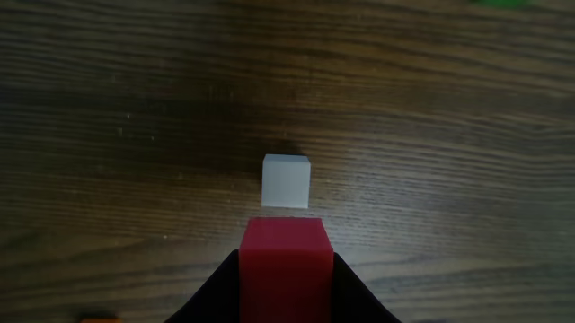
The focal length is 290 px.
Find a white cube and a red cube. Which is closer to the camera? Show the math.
White cube: at (287, 182), depth ≈ 16.6 cm
Red cube: at (287, 251), depth ≈ 8.3 cm
Depths: 8.3 < 16.6
Answer: red cube
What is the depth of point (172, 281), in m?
0.195
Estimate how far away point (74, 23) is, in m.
0.171
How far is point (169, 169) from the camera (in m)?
0.184
